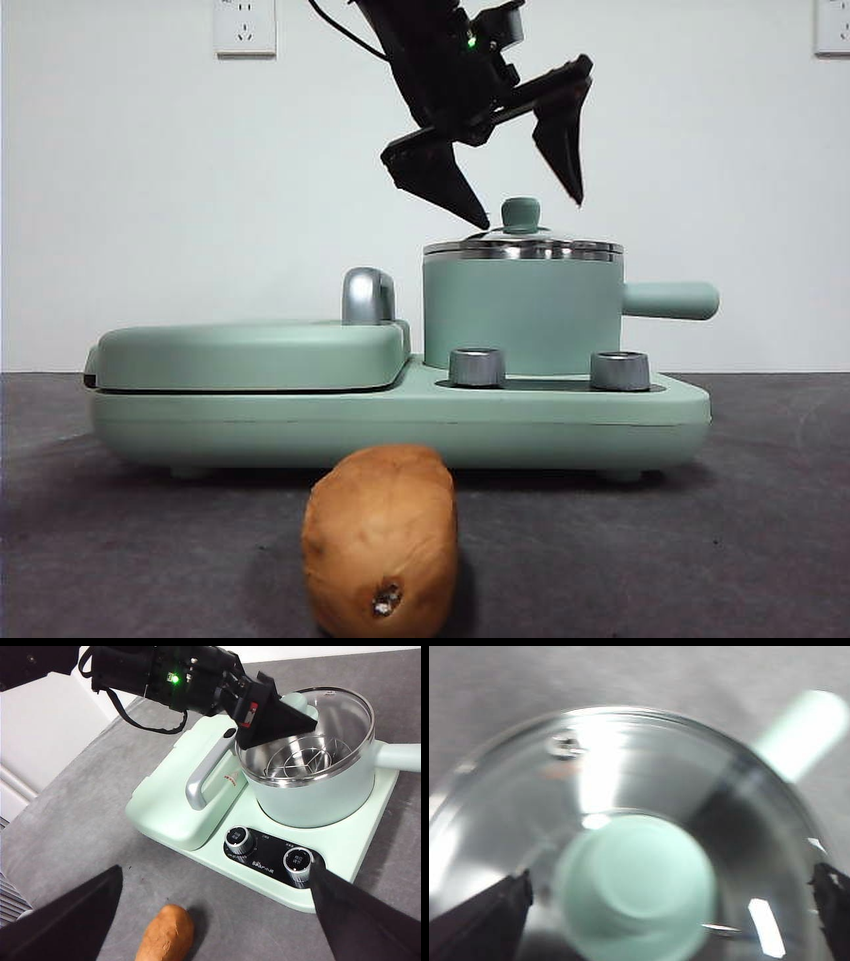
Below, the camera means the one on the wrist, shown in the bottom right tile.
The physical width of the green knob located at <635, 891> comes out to 4.9 cm.
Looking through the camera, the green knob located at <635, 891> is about 11.4 cm away.
